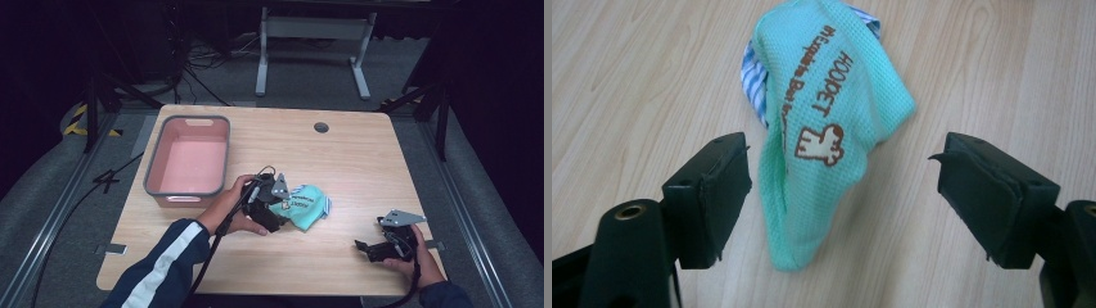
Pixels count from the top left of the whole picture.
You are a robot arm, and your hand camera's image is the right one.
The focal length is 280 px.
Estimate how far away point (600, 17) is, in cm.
27.0
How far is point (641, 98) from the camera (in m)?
0.237
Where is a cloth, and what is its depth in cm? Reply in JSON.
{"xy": [828, 128], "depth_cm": 14.0}
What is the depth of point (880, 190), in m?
0.187
